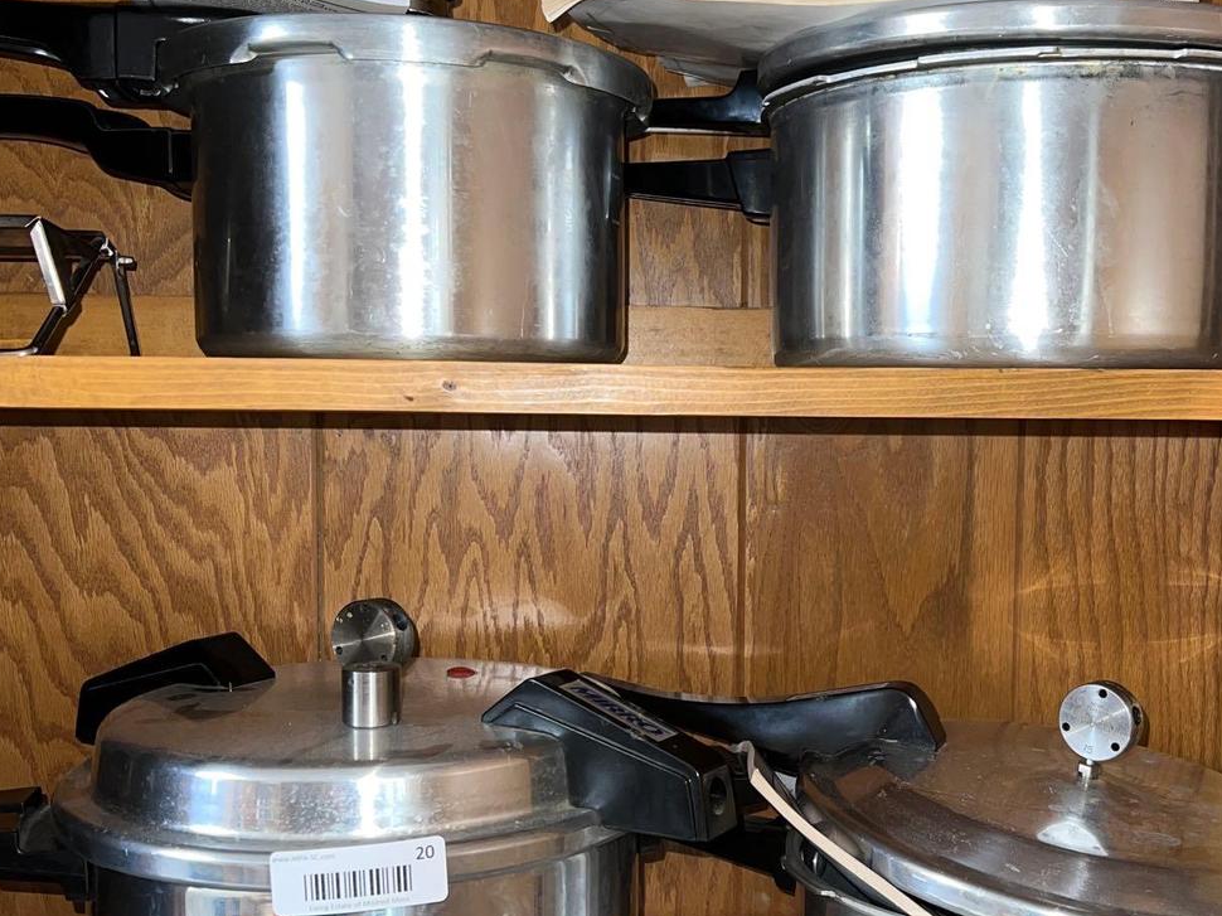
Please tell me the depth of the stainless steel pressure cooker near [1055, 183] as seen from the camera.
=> 0.882 m
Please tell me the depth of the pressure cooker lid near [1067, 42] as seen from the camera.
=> 0.877 m
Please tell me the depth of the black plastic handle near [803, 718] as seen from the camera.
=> 1.060 m
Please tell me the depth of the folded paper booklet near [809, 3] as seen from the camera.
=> 0.934 m
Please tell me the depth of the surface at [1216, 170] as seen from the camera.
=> 0.896 m
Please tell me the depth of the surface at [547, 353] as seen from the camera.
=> 0.902 m
